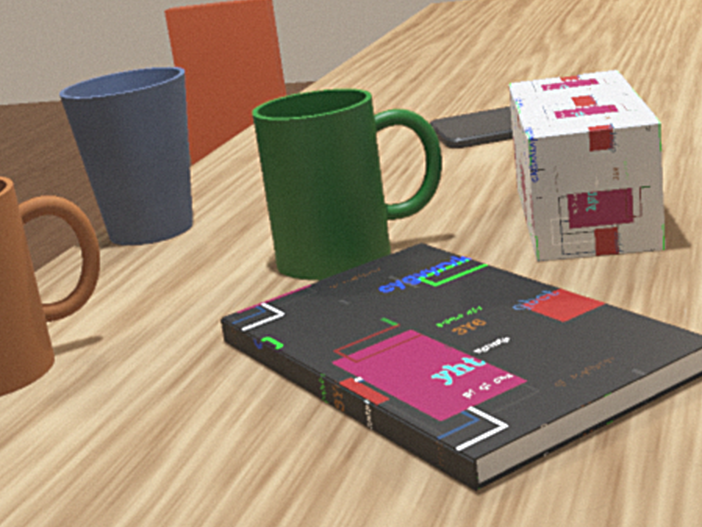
Tell me how far it is between the book located at (466, 358) and the cup located at (135, 150).
a) 101 mm b) 538 mm c) 308 mm d) 177 mm
c
How much more distant from the viewpoint is the cup located at (135, 150) than the book located at (466, 358)?
a) 402 mm b) 757 mm c) 214 mm
c
What's the distance to the spot at (7, 193) from the camera position?
a) 515 mm b) 191 mm c) 116 mm d) 313 mm
a
Which is the more faraway one, the spot at (610, 254) or the spot at (615, 322)?
a) the spot at (610, 254) b) the spot at (615, 322)
a
What's the length of the vector from the spot at (7, 193) to the spot at (615, 322)?
a) 632 mm b) 429 mm c) 292 mm
c
Which of the spot at (610, 488) and the spot at (552, 308) is at the front, depth-wise?
a) the spot at (610, 488) b) the spot at (552, 308)
a
